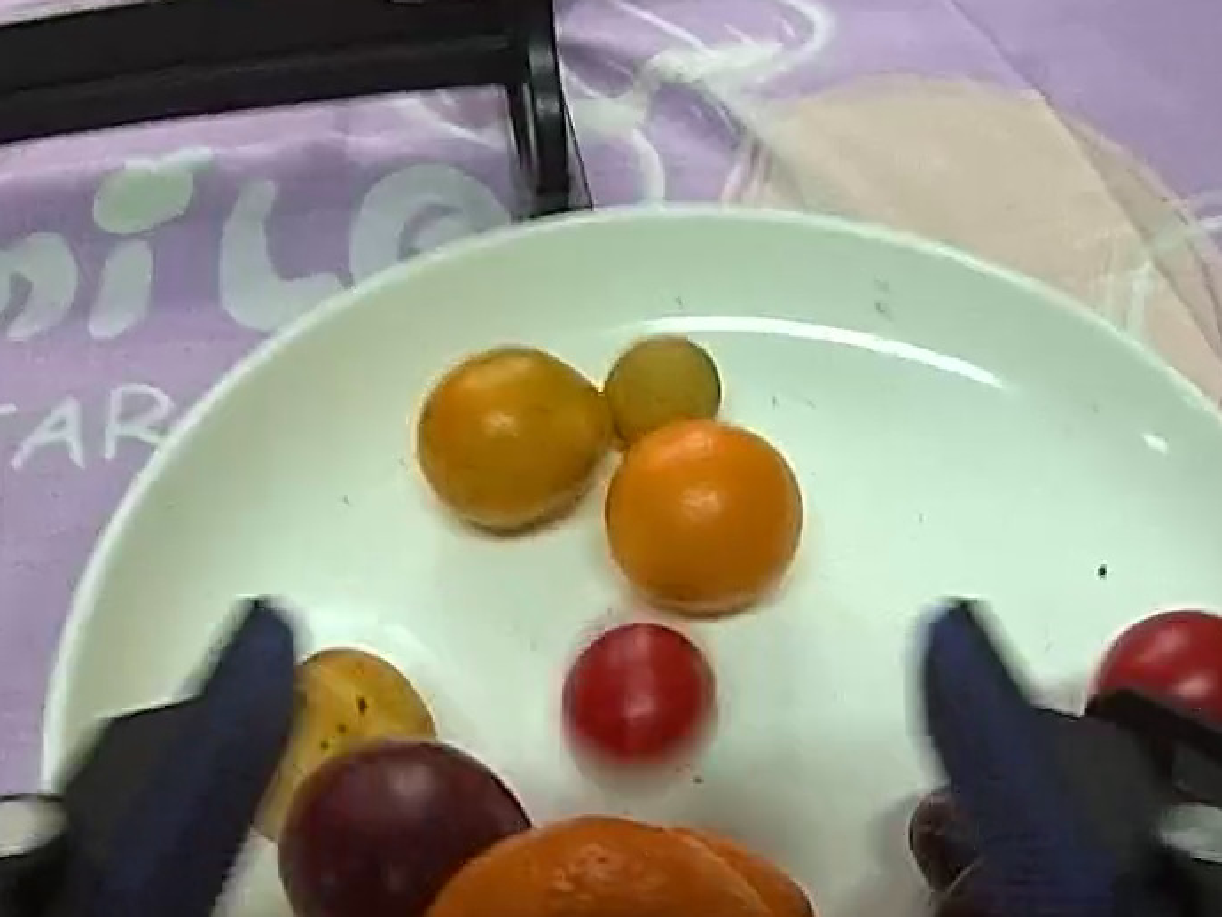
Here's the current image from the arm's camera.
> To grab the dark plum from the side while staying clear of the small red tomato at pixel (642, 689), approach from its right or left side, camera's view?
left
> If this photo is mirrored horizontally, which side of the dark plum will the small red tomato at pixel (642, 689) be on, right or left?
left
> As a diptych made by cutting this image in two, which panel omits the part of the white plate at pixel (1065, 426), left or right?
left
